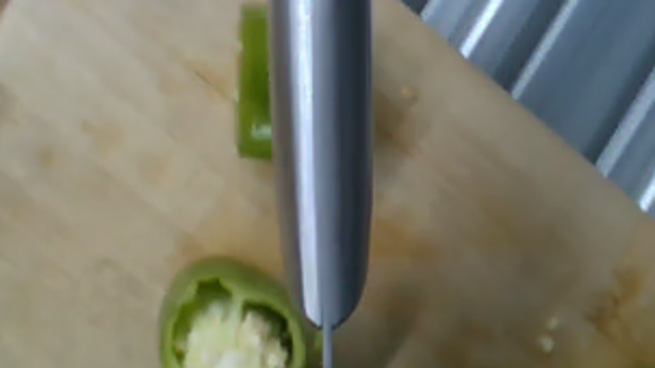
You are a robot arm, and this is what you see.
From the camera, how far is point <72, 280> in cm? A rough figure will do. Answer: 29 centimetres.
From the camera, how far is point <547, 18> in cm? A rough figure will do. Answer: 32 centimetres.
From the camera, how far is point <601, 100> in cm? A rough figure will do. Answer: 32 centimetres.
From the camera, how far is point <228, 334> in cm? A rough figure will do. Answer: 28 centimetres.
From the camera, how far is point <246, 252> in cm? A rough figure will do. Answer: 30 centimetres.
From the camera, how far is point <402, 174> in cm? A rough figure will do. Answer: 30 centimetres.
Please report the distance between the lens and point <512, 319>. (Unit: cm) A rough figure will do. Answer: 30 centimetres.
